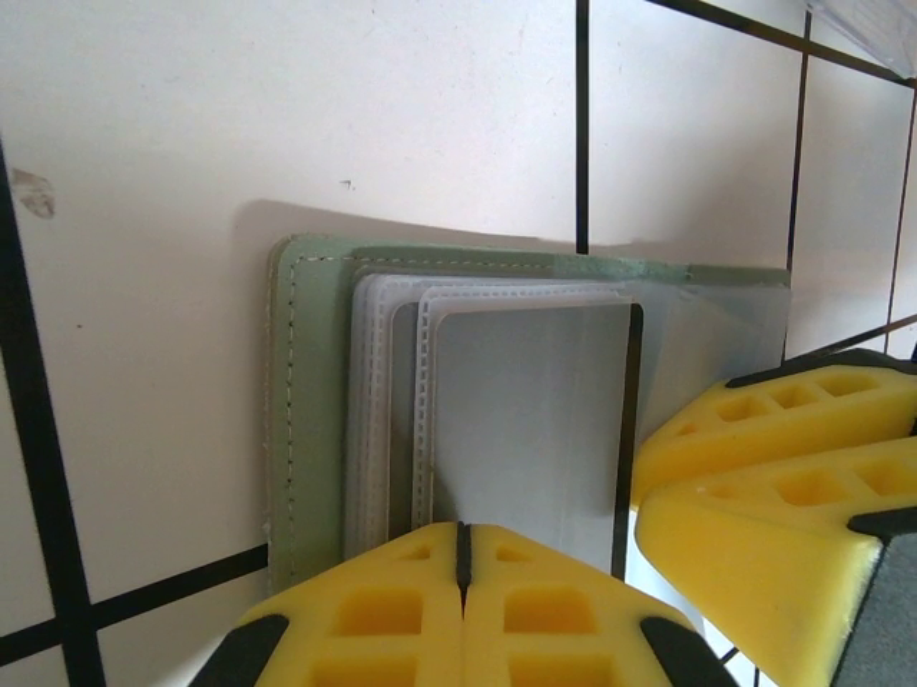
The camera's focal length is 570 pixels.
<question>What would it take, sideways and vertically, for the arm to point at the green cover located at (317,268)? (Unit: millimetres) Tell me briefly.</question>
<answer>22 mm to the left and 45 mm up, roughly.</answer>
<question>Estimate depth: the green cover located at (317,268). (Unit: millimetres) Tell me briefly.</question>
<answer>Somewhere near 85 mm.</answer>
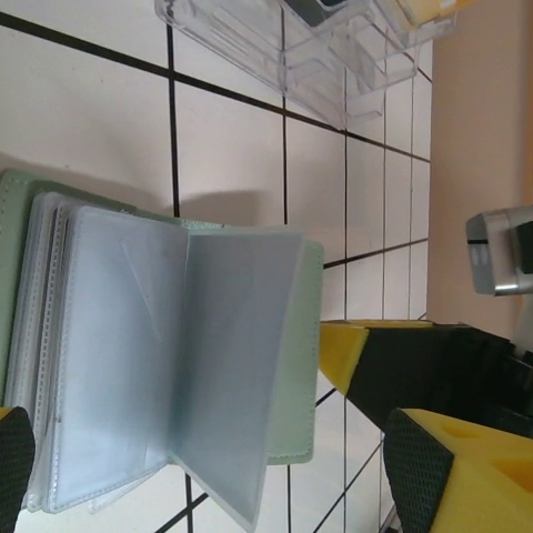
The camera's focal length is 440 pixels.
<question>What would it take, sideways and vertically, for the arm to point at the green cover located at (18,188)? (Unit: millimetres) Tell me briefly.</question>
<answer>59 mm to the left and 34 mm up, roughly.</answer>
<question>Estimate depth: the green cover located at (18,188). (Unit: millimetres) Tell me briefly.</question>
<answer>Somewhere near 136 mm.</answer>
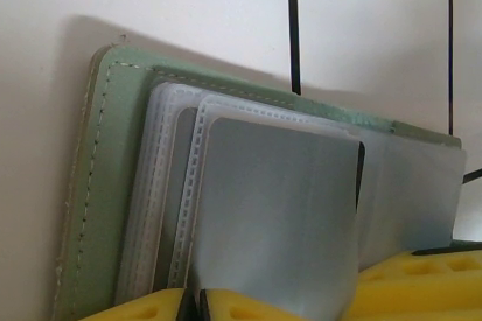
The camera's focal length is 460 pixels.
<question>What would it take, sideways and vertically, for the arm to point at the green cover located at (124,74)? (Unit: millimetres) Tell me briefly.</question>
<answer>13 mm to the left and 45 mm up, roughly.</answer>
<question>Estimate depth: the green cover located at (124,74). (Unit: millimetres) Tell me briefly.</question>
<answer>Somewhere near 88 mm.</answer>
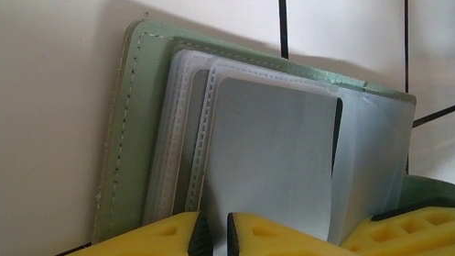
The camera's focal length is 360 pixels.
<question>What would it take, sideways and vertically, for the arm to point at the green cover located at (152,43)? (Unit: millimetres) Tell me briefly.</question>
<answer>15 mm to the left and 45 mm up, roughly.</answer>
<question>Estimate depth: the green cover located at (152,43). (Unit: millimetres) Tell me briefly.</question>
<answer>Somewhere near 88 mm.</answer>
